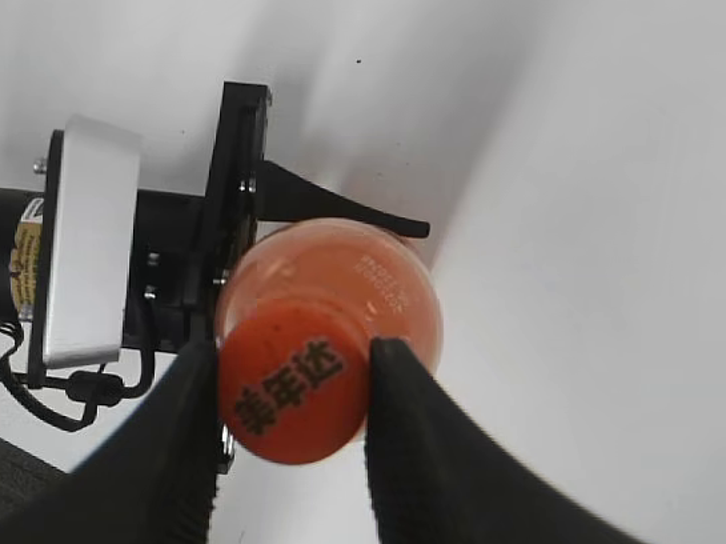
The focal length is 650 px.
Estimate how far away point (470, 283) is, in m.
0.343
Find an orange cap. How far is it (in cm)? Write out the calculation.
Pixel: (292, 360)
Endpoints: (293, 300), (293, 463)
Size in the image = 463 - 300 = 163 px
Actual size ~ 2.9 cm
Depth = focal length * actual size / size in the image = 650 * 2.9 / 163 = 11.6 cm
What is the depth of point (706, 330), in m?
0.321
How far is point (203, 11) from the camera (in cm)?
36.0
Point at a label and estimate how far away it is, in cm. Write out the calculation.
Pixel: (25, 251)
Endpoints: (19, 317), (29, 203)
Size in the image = sqrt((29 - 19)**2 + (317 - 203)**2) = 114 px
Actual size ~ 4.6 cm
Depth = focal length * actual size / size in the image = 650 * 4.6 / 114 = 26.2 cm
